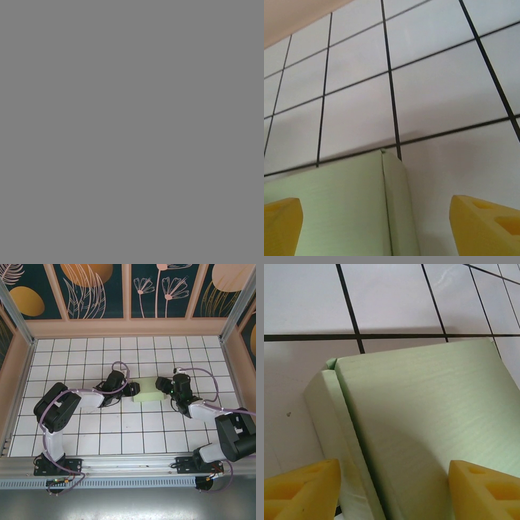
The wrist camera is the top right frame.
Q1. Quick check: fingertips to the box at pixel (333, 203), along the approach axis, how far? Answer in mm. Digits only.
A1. 52

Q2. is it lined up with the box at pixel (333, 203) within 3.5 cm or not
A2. no

